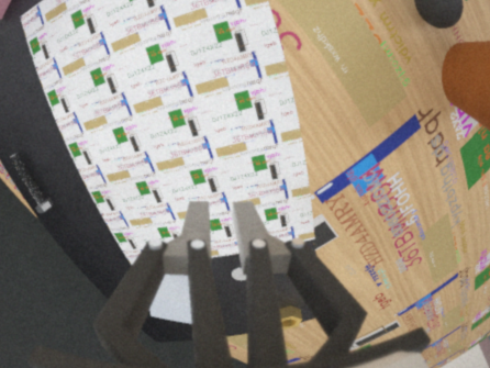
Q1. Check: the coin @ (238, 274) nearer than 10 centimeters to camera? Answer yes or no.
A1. No.

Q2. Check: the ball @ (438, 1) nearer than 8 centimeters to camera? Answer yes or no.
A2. No.

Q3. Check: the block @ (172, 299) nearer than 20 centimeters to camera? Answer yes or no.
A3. No.

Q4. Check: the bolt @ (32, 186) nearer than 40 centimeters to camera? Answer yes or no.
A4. Yes.

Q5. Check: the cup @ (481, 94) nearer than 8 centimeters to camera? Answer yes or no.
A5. No.

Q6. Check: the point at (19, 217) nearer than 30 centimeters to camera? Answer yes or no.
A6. No.

